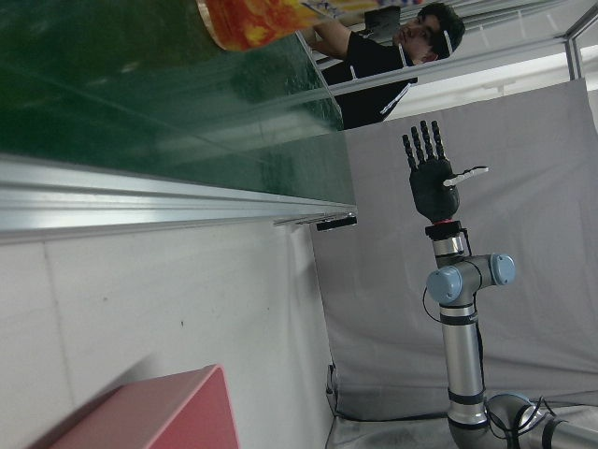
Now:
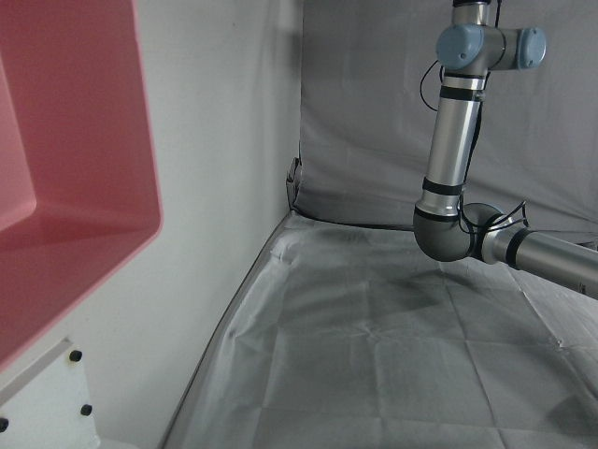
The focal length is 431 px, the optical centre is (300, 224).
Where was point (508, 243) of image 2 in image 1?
[541, 437]
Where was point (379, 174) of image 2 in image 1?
[408, 365]
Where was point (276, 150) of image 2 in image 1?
[312, 373]
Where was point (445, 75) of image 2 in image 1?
[440, 306]
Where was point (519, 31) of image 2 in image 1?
[488, 257]
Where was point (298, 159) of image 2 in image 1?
[332, 365]
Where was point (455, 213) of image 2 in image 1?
[484, 419]
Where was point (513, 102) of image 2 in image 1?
[507, 284]
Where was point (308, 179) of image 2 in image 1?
[345, 380]
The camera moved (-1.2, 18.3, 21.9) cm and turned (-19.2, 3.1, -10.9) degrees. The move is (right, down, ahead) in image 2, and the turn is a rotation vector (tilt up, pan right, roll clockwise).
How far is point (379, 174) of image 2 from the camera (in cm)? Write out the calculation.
In image 1: (408, 365)
Lens distortion: small
Corrected for the turn = (408, 365) rotated by (19.2, -3.1, 10.9) degrees = (365, 230)
Parallax in y = 230 - 174 = 56 px
Pixels from centre = 230 - 224 = 6 px
Depth = (focal length * move down - pixels from centre * move ahead) / parallax = (431 * 18.3 - 6 * 21.9) / 56 = (7887.3 - 131.4) / 56 = 7755.9 / 56 = 138.5 cm
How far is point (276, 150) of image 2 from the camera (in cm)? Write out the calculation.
In image 1: (312, 373)
Lens distortion: small
Corrected for the turn = (312, 373) rotated by (19.2, -3.1, 10.9) degrees = (275, 221)
Parallax in y = 221 - 150 = 71 px
Pixels from centre = 221 - 224 = -3 px
Depth = (focal length * move down - pixels from centre * move ahead) / parallax = (431 * 18.3 - (-3) * 21.9) / 71 = (7887.3 - (-65.7)) / 71 = 7953 / 71 = 112.0 cm
